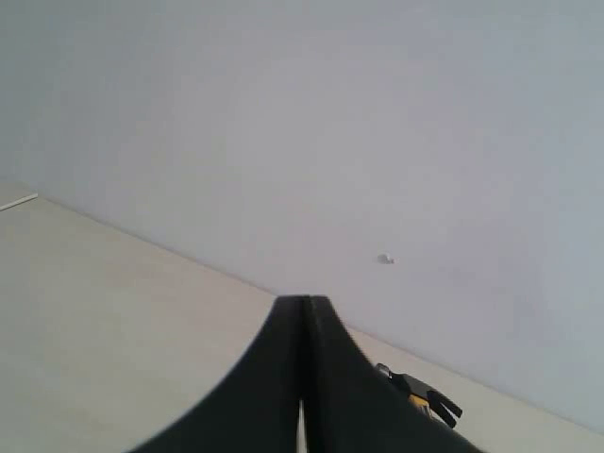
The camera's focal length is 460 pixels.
(1) Tell me if the point at (527, 97) is beyond 30 cm from the camera. Return a boolean.
Solution: True
(2) When you look at this picture and think about how far things are from the camera, which would you say is nearer, the point at (63, 299) or the point at (112, 69)?
Solution: The point at (63, 299).
(3) If I'm looking through this camera, how far away is the point at (203, 106)? Roughly is fine.
Solution: 59 cm.
(4) In this image, which is closer: the point at (411, 326) or the point at (276, 92)?
Solution: The point at (276, 92).
(5) So how far is the point at (203, 106) from the point at (527, 97)? Roughly is fine.
Solution: 38 cm.
(6) how far is it the point at (411, 326) to the point at (63, 299)
Roughly is fine.
Solution: 44 cm.
(7) Estimate the camera's range to the point at (183, 275). Roughly is fine.
Solution: 64 cm.
